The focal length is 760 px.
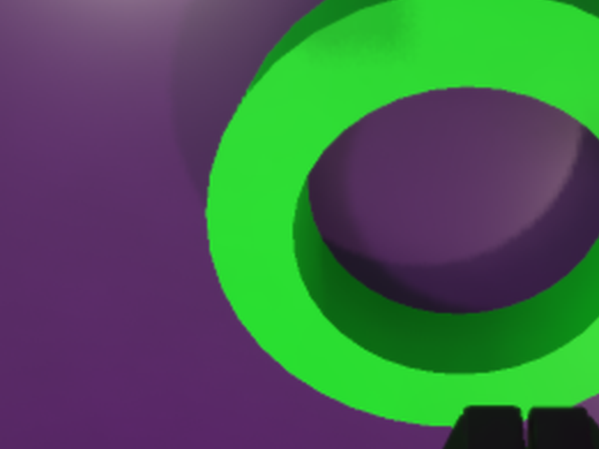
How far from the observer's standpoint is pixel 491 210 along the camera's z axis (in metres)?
0.19

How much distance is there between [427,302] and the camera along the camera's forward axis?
0.671 feet

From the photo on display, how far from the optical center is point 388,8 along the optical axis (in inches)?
5.52

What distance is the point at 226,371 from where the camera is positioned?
229 millimetres

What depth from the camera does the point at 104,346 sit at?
22.9 centimetres

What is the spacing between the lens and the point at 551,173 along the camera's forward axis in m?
0.18

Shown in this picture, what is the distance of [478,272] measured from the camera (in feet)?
0.65

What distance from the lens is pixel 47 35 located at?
0.18m
